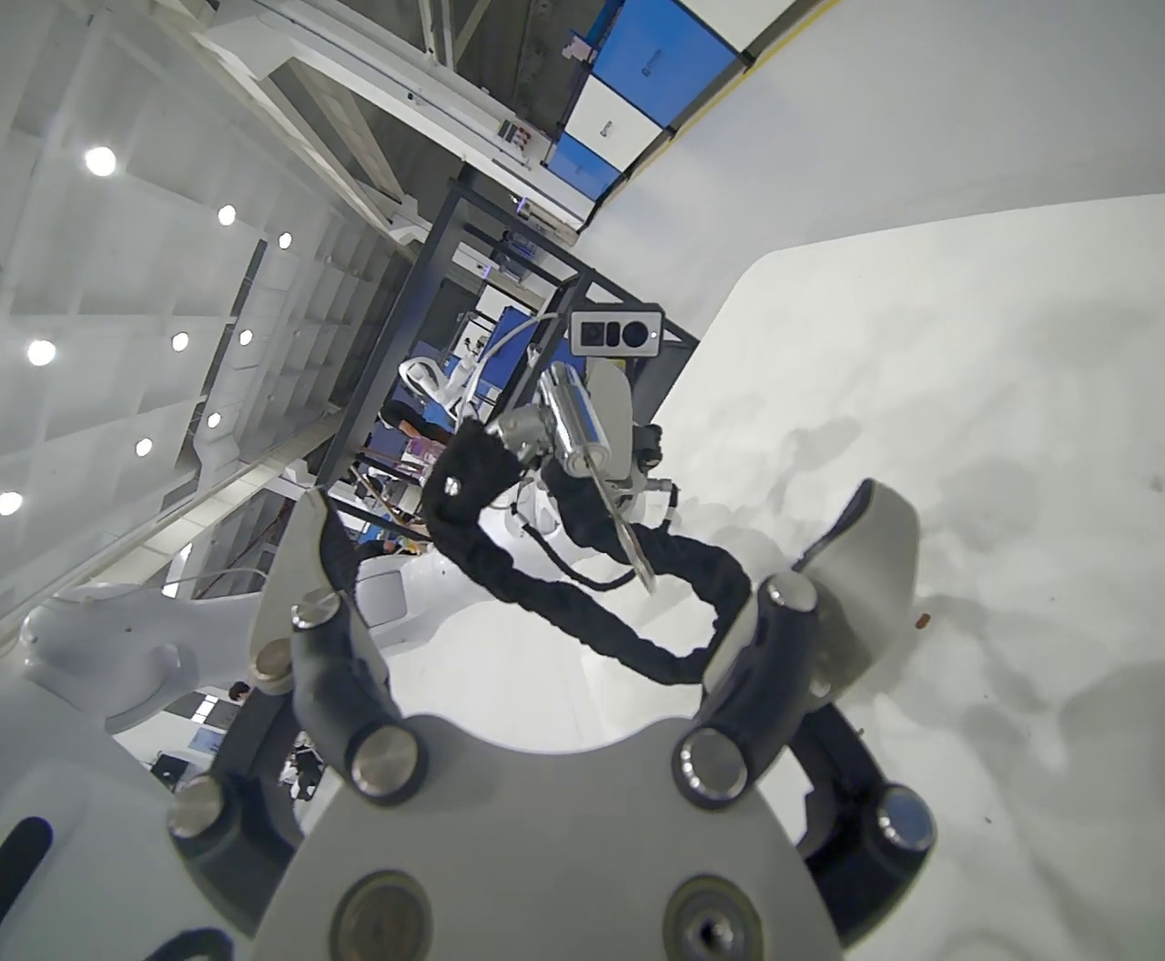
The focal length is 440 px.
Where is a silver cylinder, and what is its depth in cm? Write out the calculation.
Position in the image: (580, 439)
Edges: (553, 425), (595, 411)
Apparent size = √((595 - 553)² + (425 - 411)²) = 44 px
Actual size ≈ 1.6 cm
Distance = focal length · actual size / apparent size = 440 · 1.6 / 44 = 16.0 cm
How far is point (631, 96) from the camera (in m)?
4.024
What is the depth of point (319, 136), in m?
4.741
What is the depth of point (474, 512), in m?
0.175
